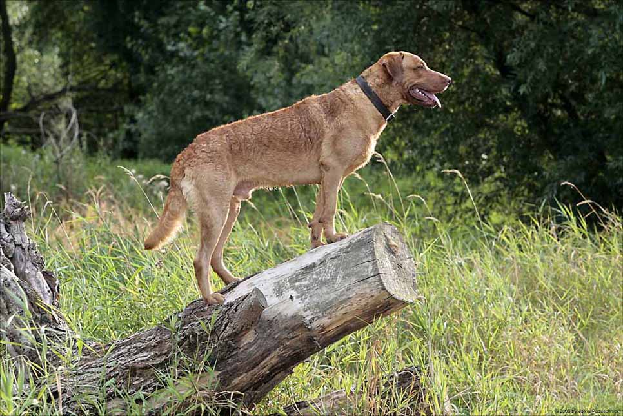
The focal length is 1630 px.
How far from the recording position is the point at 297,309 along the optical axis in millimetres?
7914

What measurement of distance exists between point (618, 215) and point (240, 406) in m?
11.4

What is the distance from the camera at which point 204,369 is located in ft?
26.7

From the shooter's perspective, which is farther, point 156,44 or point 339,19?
point 156,44

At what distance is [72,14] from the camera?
123ft

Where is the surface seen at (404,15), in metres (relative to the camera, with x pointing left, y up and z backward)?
(-1.17, 2.41, -20.39)

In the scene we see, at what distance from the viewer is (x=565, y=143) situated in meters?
20.5

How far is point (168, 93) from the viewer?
33219mm

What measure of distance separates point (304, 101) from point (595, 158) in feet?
36.6

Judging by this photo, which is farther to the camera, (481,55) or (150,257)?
(481,55)

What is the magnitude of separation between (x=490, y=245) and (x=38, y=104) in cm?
2317

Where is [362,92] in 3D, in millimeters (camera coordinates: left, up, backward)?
(-294, 662, -9352)

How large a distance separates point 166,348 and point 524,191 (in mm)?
14049

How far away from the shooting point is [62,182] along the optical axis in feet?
80.6

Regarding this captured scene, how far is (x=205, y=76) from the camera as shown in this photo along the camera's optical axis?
32.2m

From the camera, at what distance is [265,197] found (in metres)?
30.1

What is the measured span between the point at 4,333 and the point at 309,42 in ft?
55.7

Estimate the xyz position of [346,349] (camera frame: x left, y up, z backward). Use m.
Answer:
(-0.23, -0.93, -10.71)

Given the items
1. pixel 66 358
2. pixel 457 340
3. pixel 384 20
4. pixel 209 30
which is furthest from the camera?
pixel 209 30

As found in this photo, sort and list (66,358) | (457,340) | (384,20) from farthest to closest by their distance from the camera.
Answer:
(384,20), (457,340), (66,358)

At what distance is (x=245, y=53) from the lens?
1120 inches

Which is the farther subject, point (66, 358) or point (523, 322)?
point (523, 322)

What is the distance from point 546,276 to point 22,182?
13298 millimetres
